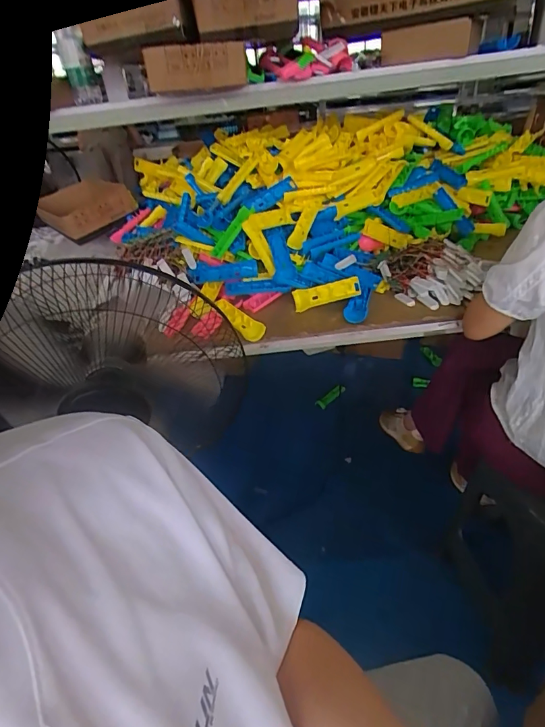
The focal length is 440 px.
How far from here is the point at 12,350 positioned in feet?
3.896

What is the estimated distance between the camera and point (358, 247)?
4.087 feet

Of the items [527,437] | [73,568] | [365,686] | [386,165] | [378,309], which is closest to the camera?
[73,568]

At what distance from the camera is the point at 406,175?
1387 mm

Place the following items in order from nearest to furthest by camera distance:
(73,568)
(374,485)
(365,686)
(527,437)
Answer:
1. (73,568)
2. (365,686)
3. (527,437)
4. (374,485)

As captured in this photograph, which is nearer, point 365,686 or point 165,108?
point 365,686

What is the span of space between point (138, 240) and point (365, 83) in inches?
27.63

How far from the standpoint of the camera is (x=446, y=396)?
4.533 feet

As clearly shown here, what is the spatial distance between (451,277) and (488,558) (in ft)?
2.510

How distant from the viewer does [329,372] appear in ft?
7.546

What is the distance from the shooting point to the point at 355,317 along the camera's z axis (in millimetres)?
1015

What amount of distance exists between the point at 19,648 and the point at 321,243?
1.172 m

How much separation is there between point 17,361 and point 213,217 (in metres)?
0.658

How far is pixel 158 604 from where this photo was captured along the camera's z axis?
0.222m

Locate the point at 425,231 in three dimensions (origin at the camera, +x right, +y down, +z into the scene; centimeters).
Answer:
(47.3, -40.8, 136.0)

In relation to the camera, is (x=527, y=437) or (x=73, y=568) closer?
(x=73, y=568)

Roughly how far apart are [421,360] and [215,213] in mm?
1450

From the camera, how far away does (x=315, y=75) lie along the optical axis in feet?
3.643

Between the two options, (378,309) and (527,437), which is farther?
(378,309)

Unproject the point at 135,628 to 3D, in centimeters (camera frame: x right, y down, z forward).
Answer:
(-6.4, 12.3, 20.5)

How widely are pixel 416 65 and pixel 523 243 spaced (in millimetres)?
688

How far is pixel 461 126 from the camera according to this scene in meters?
1.463

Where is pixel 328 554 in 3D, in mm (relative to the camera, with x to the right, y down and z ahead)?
(187, 641, 1478)
